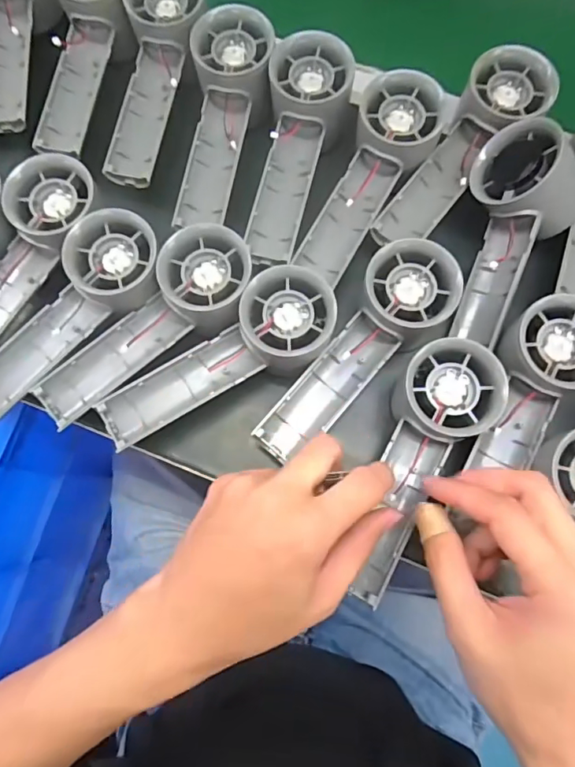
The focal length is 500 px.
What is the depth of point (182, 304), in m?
0.301
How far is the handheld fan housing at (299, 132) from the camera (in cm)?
33.3
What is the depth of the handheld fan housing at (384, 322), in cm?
31.0
